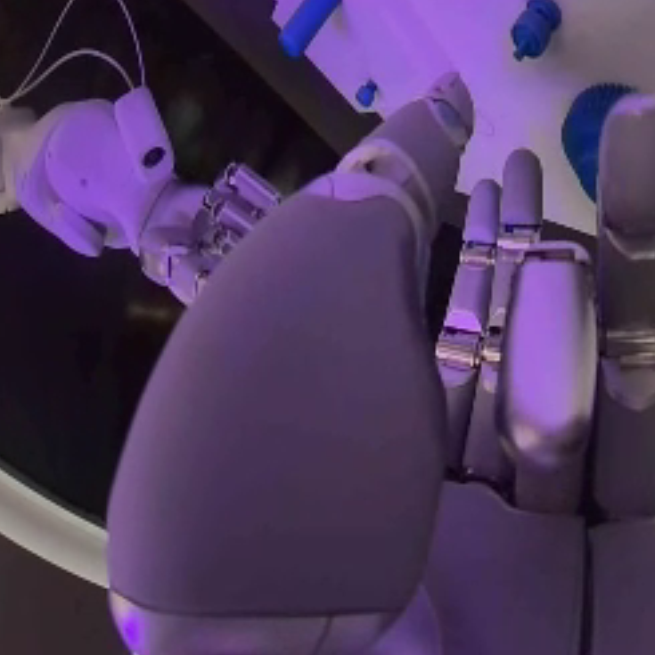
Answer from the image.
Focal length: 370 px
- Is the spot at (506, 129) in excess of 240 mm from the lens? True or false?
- False.
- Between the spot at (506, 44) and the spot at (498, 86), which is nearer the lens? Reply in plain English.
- Between the spot at (498, 86) and the spot at (506, 44), the one closer to the camera is the spot at (506, 44).
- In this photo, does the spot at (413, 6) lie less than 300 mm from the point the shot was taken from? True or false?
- True.
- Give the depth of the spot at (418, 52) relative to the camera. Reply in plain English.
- The spot at (418, 52) appears at a camera distance of 165 mm.
